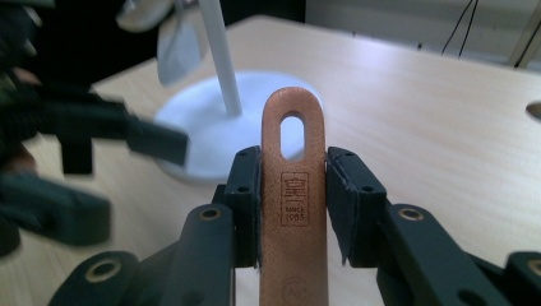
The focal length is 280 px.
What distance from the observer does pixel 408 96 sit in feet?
1.091

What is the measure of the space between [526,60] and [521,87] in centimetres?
109.3

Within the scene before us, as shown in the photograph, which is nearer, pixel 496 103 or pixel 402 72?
pixel 496 103

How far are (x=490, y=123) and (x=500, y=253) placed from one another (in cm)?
15.4

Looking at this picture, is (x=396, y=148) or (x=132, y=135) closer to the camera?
(x=132, y=135)

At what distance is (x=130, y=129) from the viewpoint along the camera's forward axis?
172 mm

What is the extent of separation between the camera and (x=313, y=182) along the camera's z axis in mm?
90

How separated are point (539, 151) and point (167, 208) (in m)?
0.338

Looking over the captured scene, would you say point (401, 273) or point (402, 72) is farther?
point (402, 72)

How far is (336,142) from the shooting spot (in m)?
0.286

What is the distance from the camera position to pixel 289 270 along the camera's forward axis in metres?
0.085

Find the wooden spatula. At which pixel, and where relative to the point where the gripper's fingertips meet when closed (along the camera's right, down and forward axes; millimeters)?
(291, 211), offset (-2, 10, -23)

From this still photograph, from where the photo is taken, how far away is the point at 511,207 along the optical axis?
21.1 centimetres

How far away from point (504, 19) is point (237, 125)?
1.287m

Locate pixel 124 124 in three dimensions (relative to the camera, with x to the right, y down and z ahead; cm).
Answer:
(-9.1, -1.8, 17.3)

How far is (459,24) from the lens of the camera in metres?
1.117

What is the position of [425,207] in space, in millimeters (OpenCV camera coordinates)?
(124, 43, 219)

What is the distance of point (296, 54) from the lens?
453mm
